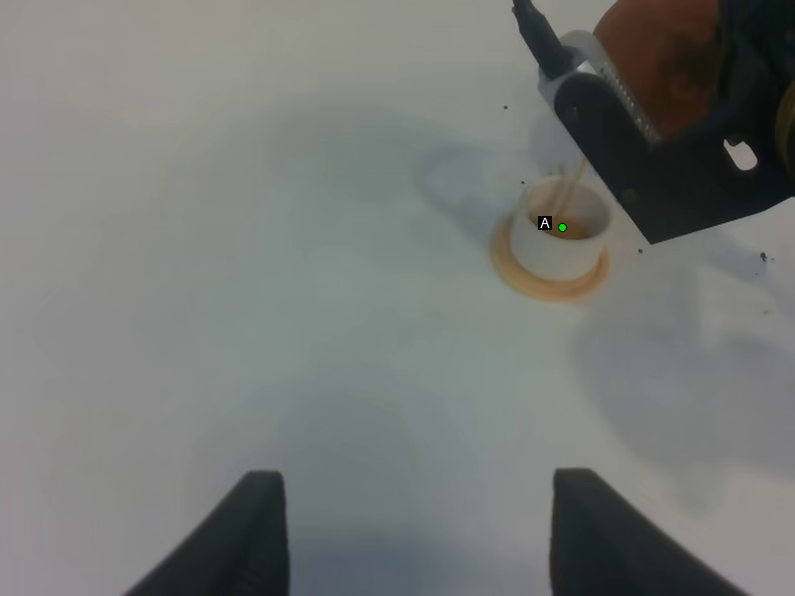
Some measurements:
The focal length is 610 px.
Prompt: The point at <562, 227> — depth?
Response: Estimated at 39.8cm.

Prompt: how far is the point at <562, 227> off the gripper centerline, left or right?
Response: Maybe 10.6cm right.

